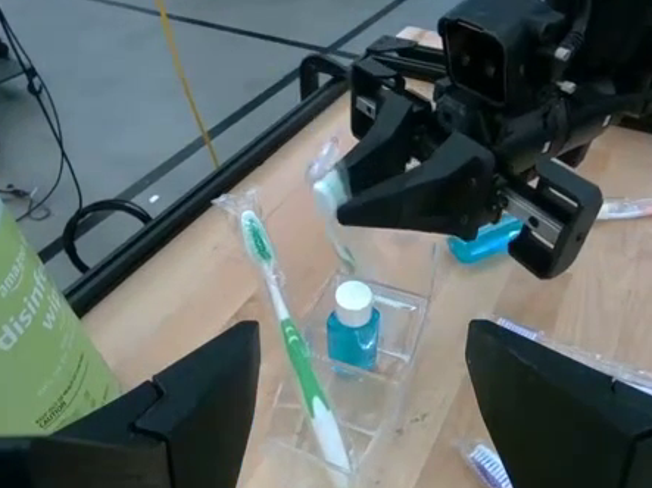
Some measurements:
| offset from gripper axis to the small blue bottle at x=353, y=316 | right: 1.3 cm, then down: 8.9 cm |
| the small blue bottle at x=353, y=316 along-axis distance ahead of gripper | 18.1 cm |
